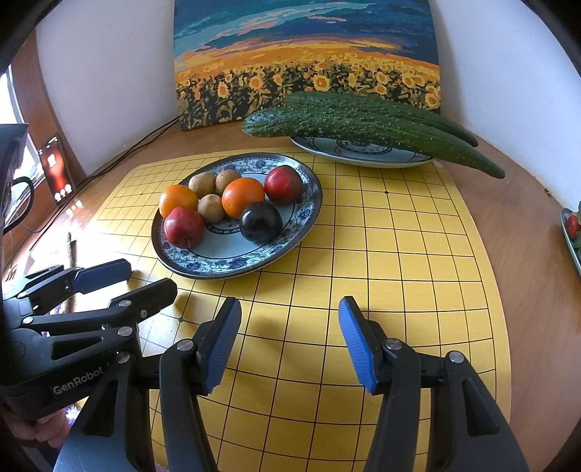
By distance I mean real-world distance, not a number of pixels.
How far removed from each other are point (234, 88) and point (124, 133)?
301mm

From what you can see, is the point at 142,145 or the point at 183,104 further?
the point at 142,145

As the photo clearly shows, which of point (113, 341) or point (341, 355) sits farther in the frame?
point (341, 355)

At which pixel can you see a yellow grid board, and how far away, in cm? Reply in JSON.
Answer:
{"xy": [399, 254], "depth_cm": 14.7}

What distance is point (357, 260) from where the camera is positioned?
148mm

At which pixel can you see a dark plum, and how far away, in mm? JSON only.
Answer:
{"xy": [260, 222], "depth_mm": 145}

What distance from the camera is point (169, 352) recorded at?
6.6 centimetres

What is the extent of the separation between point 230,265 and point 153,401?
0.110m

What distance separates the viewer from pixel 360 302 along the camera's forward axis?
129 mm

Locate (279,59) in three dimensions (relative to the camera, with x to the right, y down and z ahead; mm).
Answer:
(-20, -309, 281)

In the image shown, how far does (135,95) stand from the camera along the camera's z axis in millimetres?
328

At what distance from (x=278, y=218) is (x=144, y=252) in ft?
0.429

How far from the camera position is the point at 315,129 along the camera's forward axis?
196mm

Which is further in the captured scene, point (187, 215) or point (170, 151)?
point (170, 151)

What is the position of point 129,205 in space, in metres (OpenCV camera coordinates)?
(-0.206, -0.049, 0.227)

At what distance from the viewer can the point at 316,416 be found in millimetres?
91

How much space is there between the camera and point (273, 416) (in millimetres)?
93

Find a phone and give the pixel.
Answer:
(56,169)

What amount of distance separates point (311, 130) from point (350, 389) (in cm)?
21.3

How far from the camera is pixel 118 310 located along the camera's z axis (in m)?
0.084

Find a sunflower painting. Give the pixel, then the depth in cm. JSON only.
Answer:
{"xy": [305, 58], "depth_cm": 27.6}

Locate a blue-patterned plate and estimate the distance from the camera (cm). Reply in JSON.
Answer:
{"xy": [287, 240], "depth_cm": 15.2}
